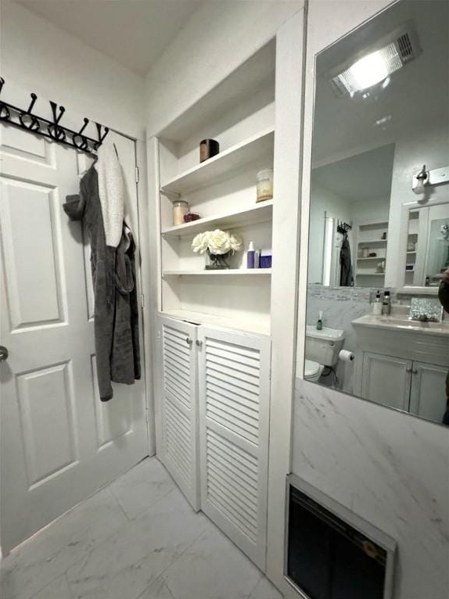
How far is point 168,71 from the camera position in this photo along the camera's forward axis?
4.05 ft

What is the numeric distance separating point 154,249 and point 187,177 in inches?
18.9

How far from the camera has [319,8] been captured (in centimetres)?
71

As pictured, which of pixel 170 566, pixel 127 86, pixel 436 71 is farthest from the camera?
pixel 127 86

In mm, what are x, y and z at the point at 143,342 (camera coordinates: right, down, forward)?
(-549, 290, 1565)

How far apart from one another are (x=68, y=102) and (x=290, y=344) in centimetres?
158

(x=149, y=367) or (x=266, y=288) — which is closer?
(x=266, y=288)

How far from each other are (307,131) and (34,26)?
1.35 metres

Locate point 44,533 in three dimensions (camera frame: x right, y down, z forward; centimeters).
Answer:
(-93, 120, 119)

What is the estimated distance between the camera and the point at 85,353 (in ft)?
4.34

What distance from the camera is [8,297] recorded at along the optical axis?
1061 mm

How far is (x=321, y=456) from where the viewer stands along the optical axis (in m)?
0.81

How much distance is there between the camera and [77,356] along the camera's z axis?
1.29 metres

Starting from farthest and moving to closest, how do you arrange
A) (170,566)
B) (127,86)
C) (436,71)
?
(127,86) > (170,566) > (436,71)

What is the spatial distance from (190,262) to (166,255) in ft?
0.53

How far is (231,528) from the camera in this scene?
3.71 feet

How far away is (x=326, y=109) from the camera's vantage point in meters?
0.74

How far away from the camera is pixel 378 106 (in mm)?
672

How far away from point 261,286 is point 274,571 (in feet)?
4.07

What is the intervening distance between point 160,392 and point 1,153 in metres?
1.46

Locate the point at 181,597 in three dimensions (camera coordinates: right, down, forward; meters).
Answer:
(-0.18, 1.23, 0.96)

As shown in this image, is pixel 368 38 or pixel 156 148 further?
pixel 156 148

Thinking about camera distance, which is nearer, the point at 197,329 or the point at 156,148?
the point at 197,329
